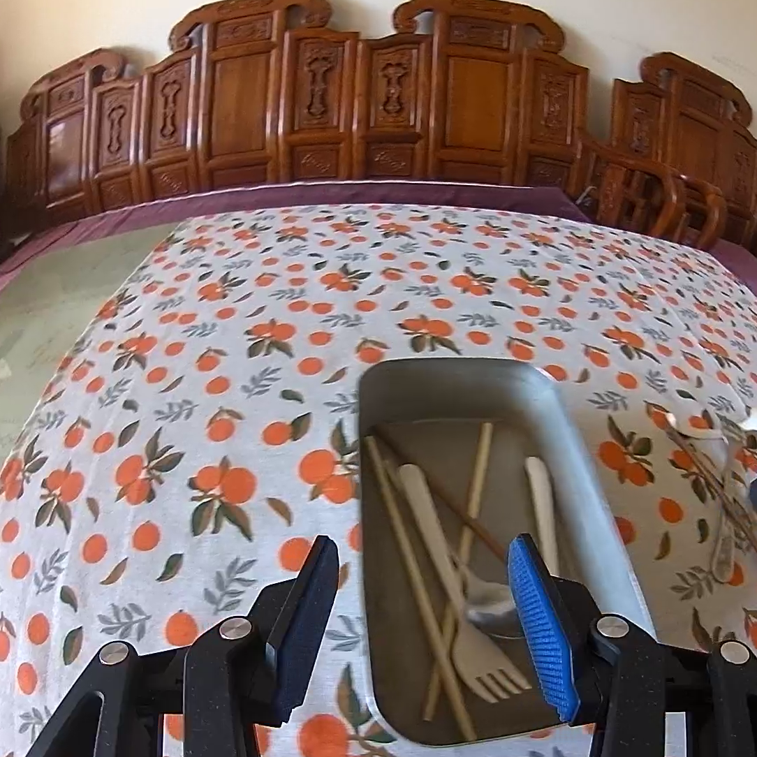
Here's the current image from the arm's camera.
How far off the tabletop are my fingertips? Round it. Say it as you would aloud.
ten centimetres

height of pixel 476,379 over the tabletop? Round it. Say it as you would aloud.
four centimetres

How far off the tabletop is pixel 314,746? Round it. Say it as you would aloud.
zero centimetres

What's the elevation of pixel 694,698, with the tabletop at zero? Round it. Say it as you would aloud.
fifteen centimetres

